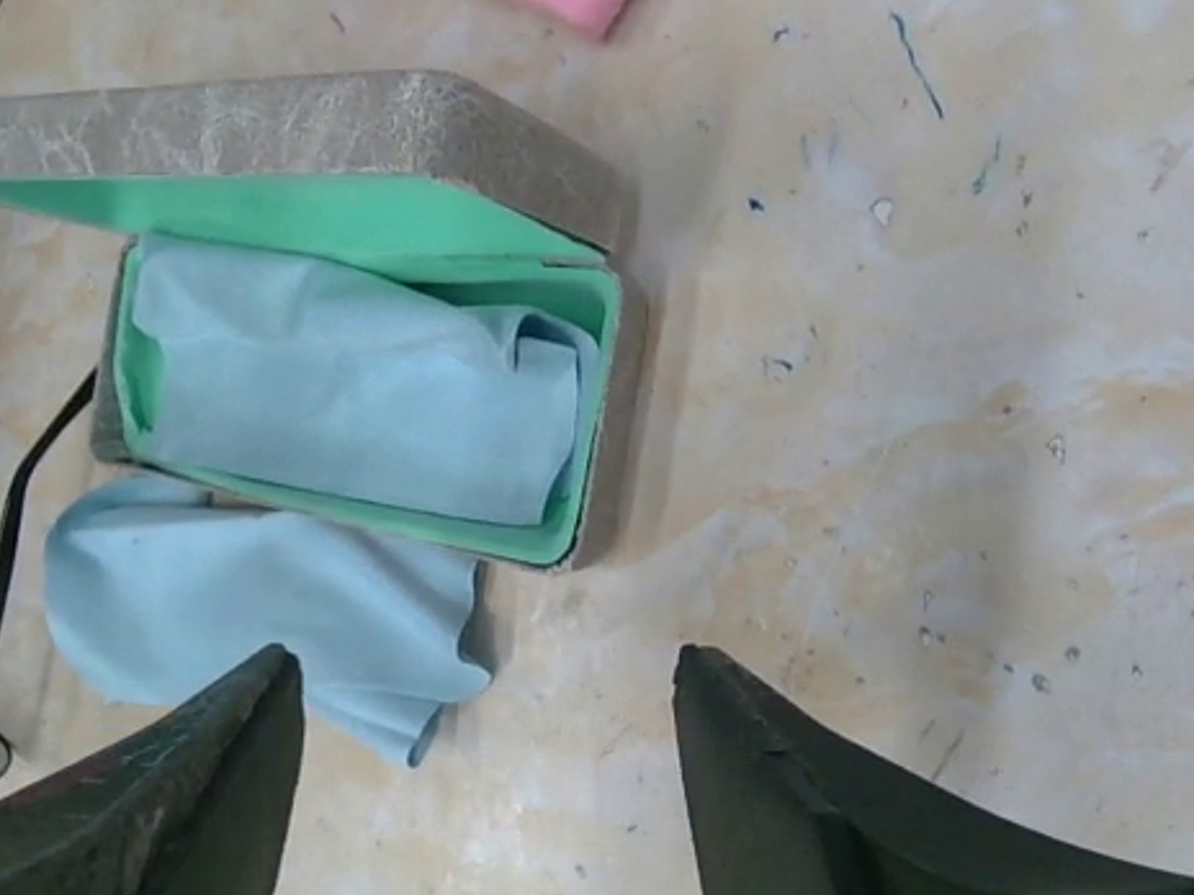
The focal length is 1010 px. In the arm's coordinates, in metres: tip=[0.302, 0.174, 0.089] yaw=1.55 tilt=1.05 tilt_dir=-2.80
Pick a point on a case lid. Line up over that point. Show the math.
Case lid: pixel (361, 171)
Where the gripper would land: (688, 646)
Error right in the image ≈ -0.020 m
Error up in the image ≈ 0.076 m
Image right, in the arm's axes = (cos(yaw), sin(yaw)) = (cos(1.55), sin(1.55)) = (0.021, 1.000)
Image up, in the arm's axes = (-sin(yaw), cos(yaw)) = (-1.000, 0.021)
Move = error right × image right + error up × image up = -0.020 × (0.021, 1.000) + 0.076 × (-1.000, 0.021) = (-0.076, -0.018) m
Goal = tip + move = (0.302, 0.174) + (-0.076, -0.018) = (0.226, 0.156) m
Length of the move = √((-0.076)² + (-0.018)²) = 0.078 m
Lined up to begin with (within 0.02 m)? 0.078 ≥ 0.02, so no
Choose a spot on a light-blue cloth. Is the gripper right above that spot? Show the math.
Light-blue cloth: pixel (168, 585)
Where the gripper would land: (688, 646)
Error right in the image ≈ -0.145 m
Error up in the image ≈ 0.013 m
Image right, in the arm's axes = (cos(yaw), sin(yaw)) = (cos(1.55), sin(1.55)) = (0.021, 1.000)
Image up, in the arm's axes = (-sin(yaw), cos(yaw)) = (-1.000, 0.021)
Move = error right × image right + error up × image up = -0.145 × (0.021, 1.000) + 0.013 × (-1.000, 0.021) = (-0.016, -0.145) m
Goal = tip + move = (0.302, 0.174) + (-0.016, -0.145) = (0.286, 0.029) m
Length of the move = √((-0.016)² + (-0.145)²) = 0.146 m
Lined up (within 0.02 m)? 0.146 ≥ 0.02, so no
